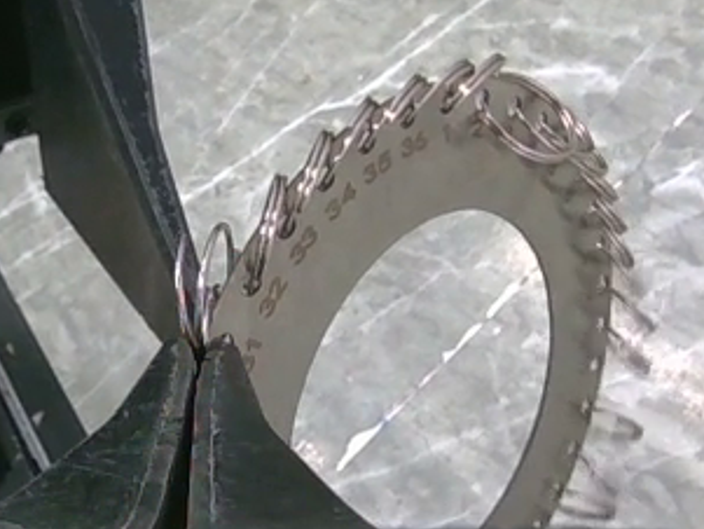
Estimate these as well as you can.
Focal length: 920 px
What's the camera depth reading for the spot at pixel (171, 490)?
0.088 m
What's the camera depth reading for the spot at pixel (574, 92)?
0.436 m
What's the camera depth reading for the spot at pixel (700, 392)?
0.358 m
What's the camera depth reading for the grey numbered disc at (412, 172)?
0.175 m
